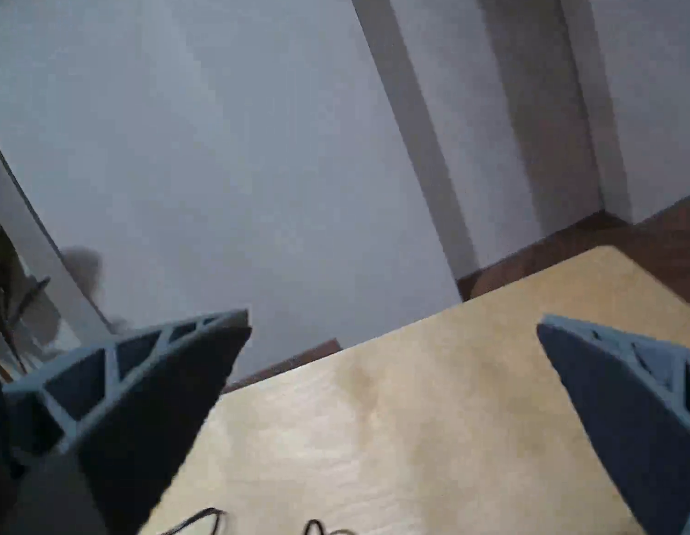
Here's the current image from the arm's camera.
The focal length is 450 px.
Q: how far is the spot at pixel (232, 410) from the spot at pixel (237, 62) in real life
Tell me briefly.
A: Just about 1.06 metres.
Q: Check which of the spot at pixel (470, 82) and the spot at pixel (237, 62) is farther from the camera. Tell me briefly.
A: The spot at pixel (470, 82) is the farther one.
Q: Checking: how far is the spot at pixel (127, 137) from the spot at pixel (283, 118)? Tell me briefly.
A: About 0.57 metres.
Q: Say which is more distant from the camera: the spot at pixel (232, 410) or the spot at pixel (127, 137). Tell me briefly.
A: The spot at pixel (127, 137) is further away.
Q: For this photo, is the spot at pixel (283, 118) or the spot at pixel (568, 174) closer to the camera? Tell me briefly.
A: That would be the spot at pixel (283, 118).
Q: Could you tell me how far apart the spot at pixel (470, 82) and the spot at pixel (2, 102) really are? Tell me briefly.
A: It comes to 1.67 metres.
